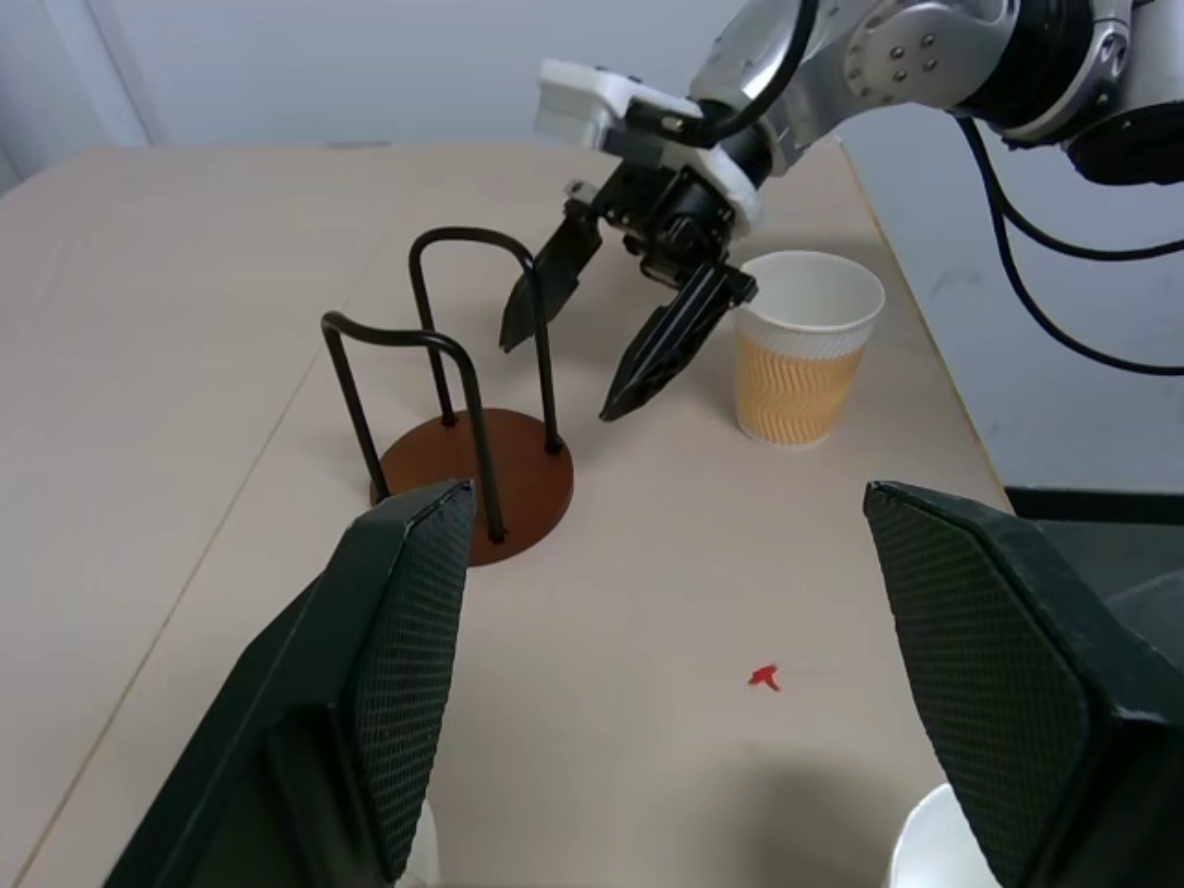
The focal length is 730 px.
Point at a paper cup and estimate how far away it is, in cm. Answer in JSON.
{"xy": [803, 332], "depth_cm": 32.4}
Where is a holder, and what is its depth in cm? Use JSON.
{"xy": [515, 454], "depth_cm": 38.9}
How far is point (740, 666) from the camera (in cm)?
30.4
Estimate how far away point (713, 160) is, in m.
0.30
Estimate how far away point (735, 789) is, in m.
0.27
